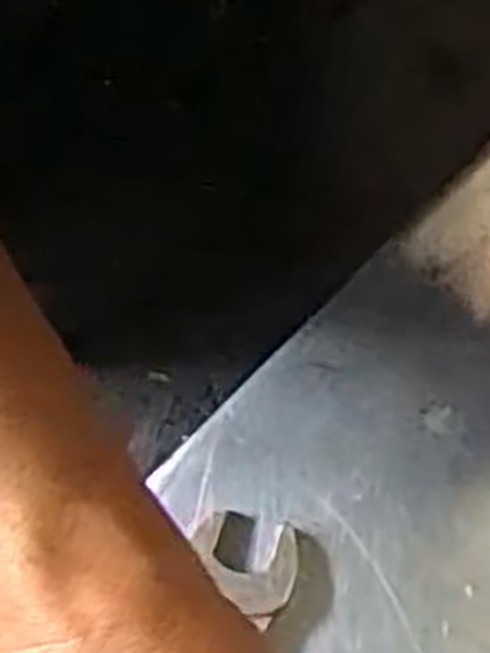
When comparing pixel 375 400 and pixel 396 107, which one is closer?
pixel 375 400

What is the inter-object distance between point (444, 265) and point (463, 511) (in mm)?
89

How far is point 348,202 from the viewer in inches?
18.83

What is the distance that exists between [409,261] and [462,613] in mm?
122

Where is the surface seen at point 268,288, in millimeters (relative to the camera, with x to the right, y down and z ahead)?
(9, -15, 458)

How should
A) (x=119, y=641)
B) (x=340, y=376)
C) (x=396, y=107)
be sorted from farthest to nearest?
(x=396, y=107)
(x=340, y=376)
(x=119, y=641)

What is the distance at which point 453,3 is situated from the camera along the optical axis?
0.497m

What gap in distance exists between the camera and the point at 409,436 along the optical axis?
37.9 cm

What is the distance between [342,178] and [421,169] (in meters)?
0.042

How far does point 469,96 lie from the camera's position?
19.82 inches

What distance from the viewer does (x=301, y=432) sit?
0.381 meters

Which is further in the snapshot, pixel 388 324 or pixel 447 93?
pixel 447 93

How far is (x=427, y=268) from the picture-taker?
0.408 m

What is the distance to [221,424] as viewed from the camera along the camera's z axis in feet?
1.250

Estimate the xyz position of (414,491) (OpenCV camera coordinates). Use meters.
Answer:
(0.053, 0.052, 0.371)

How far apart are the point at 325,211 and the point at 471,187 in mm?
71

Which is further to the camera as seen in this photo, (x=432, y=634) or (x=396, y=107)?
(x=396, y=107)

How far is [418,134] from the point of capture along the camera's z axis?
1.621 feet

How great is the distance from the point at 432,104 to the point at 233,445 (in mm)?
196

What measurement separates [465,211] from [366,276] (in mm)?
43

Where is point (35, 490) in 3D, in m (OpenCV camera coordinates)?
(-0.038, 0.030, 0.213)

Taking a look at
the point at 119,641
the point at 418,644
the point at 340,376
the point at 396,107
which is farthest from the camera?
the point at 396,107

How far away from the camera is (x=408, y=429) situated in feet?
1.246
